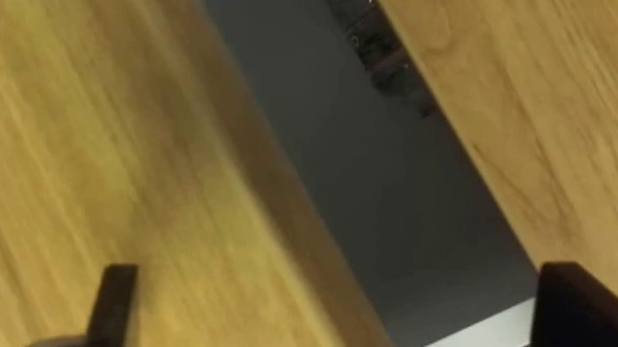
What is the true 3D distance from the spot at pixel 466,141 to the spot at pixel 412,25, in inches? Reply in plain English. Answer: Taking depth into account, the spot at pixel 466,141 and the spot at pixel 412,25 are 2.1 inches apart.
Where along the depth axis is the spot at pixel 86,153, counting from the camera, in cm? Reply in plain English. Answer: Seen from the camera, the spot at pixel 86,153 lies at a depth of 15.9 centimetres.
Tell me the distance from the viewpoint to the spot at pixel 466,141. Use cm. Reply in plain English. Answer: The spot at pixel 466,141 lies at roughly 32.3 centimetres from the camera.
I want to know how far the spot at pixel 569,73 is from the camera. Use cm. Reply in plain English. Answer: Along the camera's viewing axis, the spot at pixel 569,73 is 31.7 centimetres out.
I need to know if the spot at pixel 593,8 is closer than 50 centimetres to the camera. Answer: Yep.
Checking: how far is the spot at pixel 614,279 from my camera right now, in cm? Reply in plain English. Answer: From the viewpoint of this photo, the spot at pixel 614,279 is 31.7 centimetres away.
